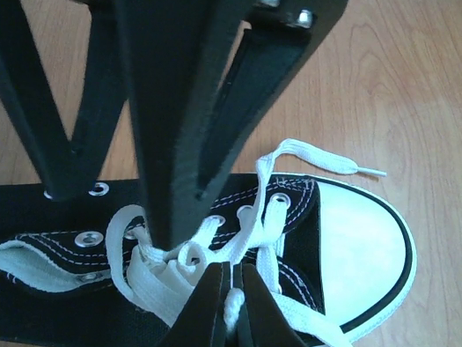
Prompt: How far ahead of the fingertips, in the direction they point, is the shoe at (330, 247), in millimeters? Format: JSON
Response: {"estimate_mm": 52}

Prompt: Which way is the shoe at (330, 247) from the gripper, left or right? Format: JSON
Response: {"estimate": "right"}

